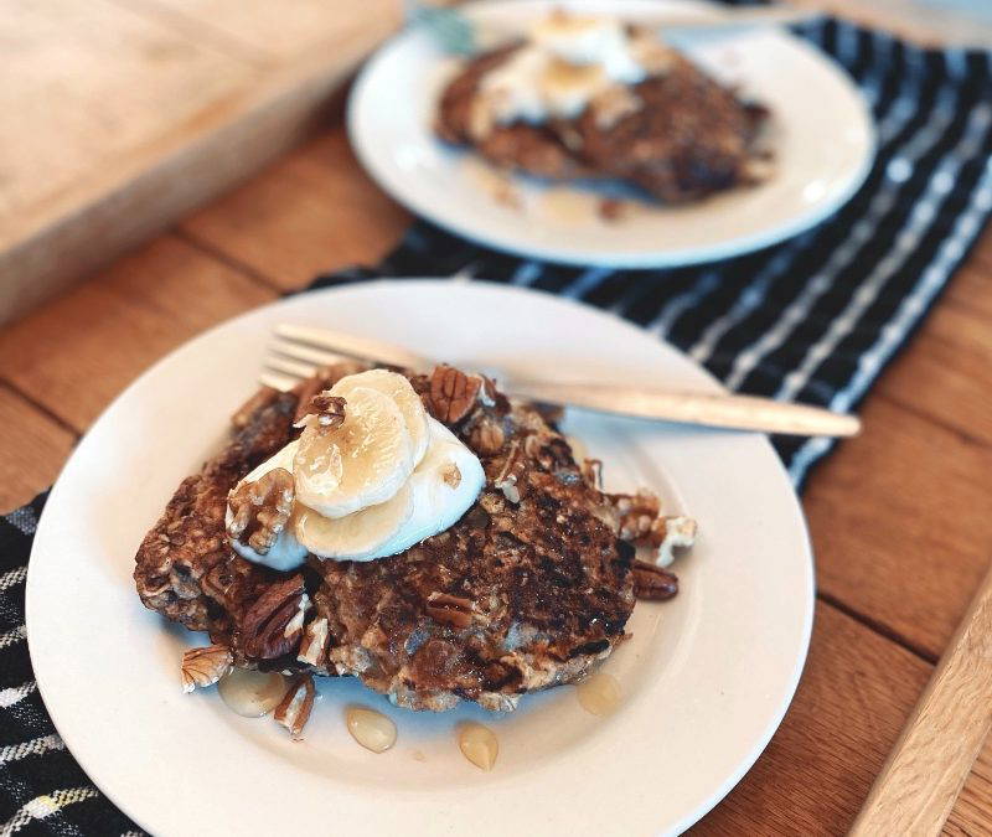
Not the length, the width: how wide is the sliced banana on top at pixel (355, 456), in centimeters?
3.8 cm.
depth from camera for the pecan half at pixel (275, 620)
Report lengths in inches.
16.3 in.
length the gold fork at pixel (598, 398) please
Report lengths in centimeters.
20.3 cm.
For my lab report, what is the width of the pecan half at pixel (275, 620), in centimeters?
1.6 cm.
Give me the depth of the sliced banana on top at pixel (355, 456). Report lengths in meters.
0.410 m.
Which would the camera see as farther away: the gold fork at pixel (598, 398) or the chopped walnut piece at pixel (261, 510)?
The gold fork.
